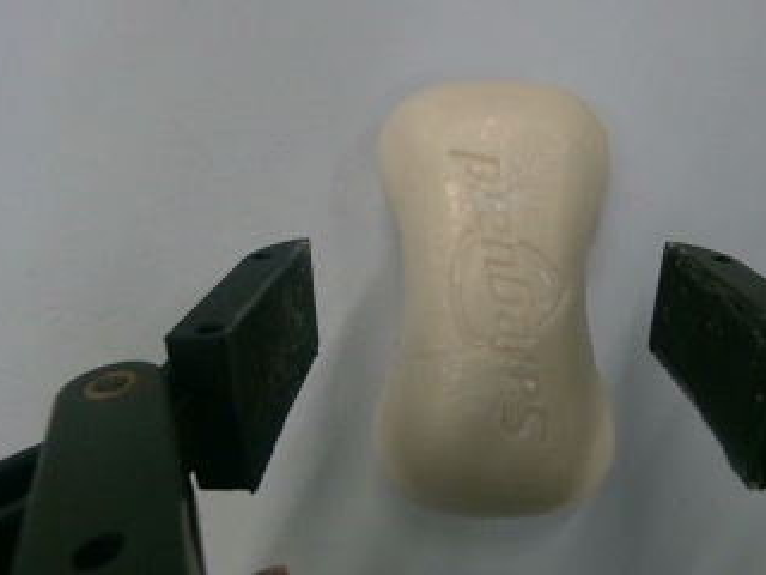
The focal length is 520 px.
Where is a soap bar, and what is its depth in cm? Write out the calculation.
Pixel: (491, 418)
Endpoints: (494, 82), (494, 513)
Size in pixels = 513 - 82 = 431 px
Physical size ≈ 8.8 cm
Depth = focal length · physical size / size in pixels = 520 · 8.8 / 431 = 10.6 cm
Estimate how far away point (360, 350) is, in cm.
13.1
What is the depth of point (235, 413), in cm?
7.2
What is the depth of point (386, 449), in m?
0.108
